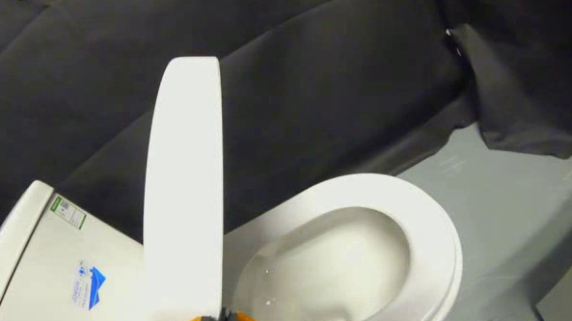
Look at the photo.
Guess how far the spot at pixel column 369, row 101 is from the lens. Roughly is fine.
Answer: 847 mm
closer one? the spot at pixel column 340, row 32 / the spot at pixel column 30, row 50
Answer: the spot at pixel column 30, row 50
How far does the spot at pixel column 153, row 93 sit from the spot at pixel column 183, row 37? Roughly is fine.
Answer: 163 mm
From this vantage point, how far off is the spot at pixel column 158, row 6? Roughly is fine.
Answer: 562 mm
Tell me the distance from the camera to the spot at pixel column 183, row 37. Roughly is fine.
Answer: 618 mm
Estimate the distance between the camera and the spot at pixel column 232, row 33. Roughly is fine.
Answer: 648 mm
